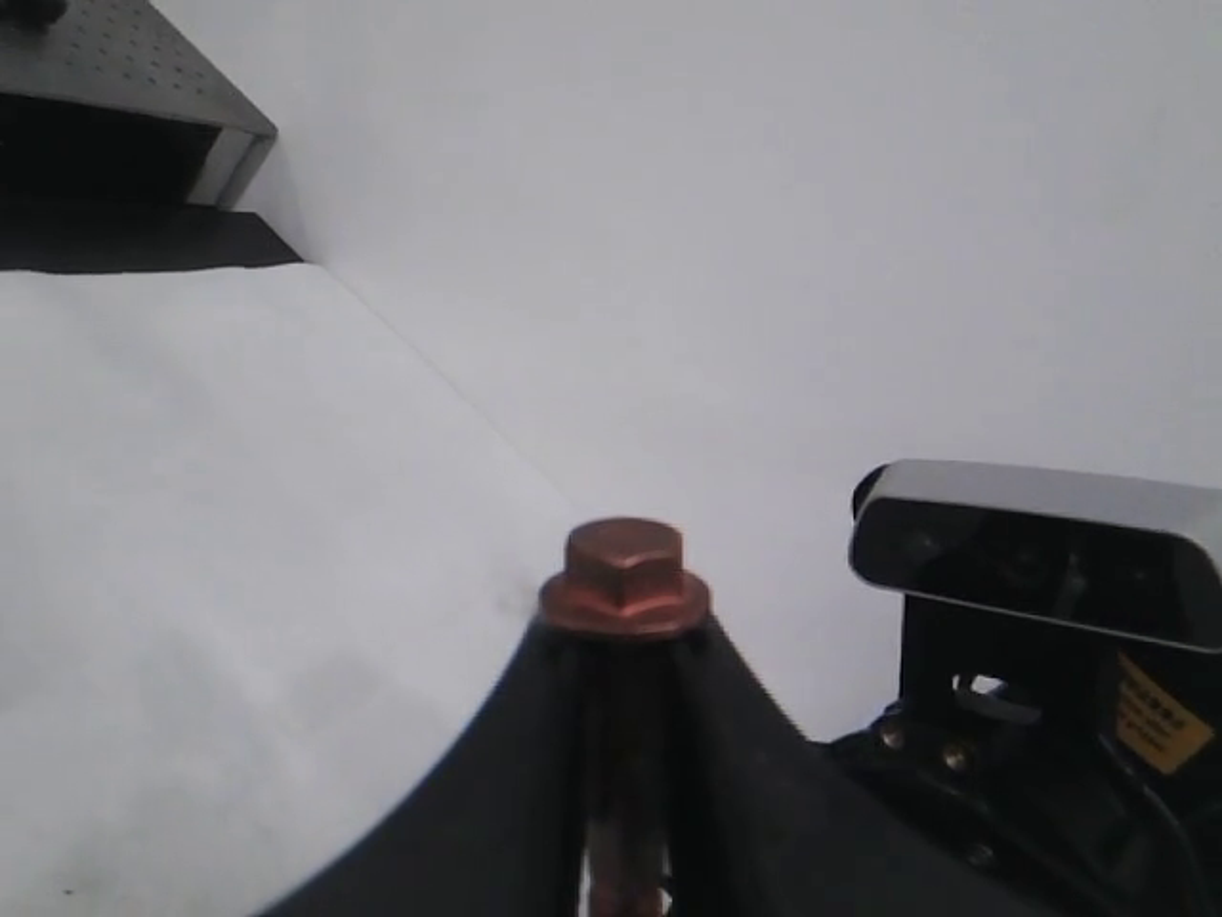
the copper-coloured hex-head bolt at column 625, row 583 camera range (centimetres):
10.5
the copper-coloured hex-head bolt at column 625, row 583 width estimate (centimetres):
1.8
